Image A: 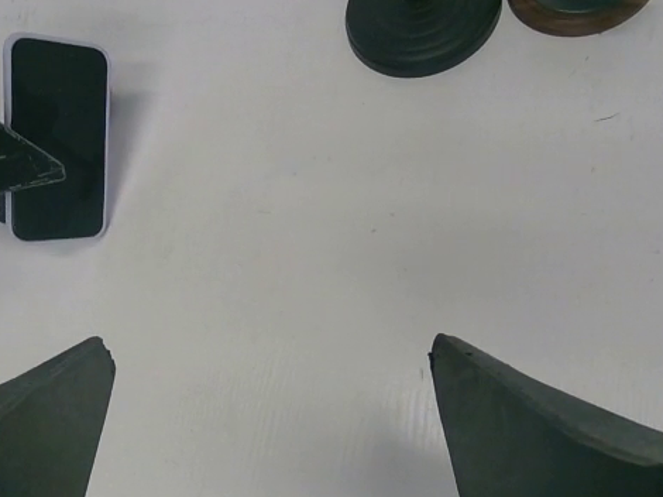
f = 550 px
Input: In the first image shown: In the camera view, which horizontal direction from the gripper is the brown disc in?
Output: Right
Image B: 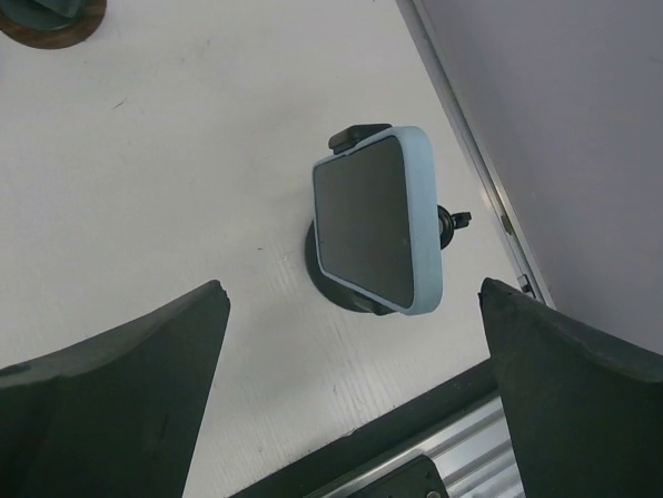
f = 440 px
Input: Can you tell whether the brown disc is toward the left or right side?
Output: Left
